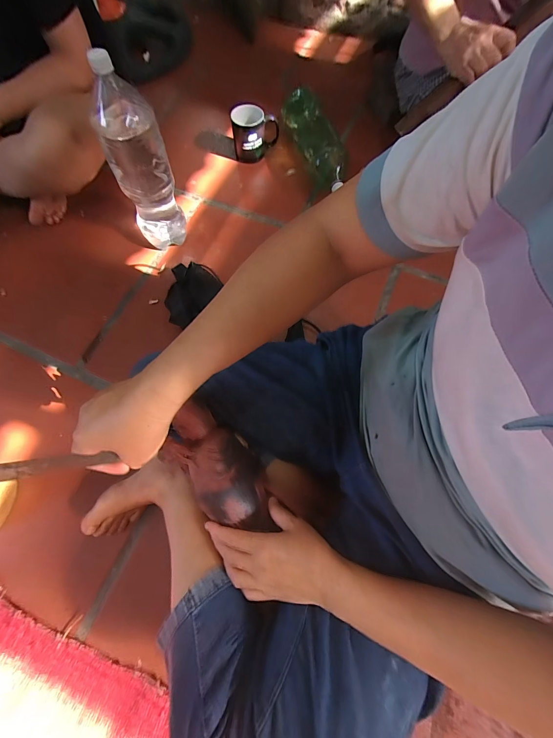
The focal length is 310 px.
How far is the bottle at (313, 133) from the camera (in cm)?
78.6
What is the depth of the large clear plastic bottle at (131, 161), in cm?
59.3
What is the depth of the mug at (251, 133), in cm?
79.0
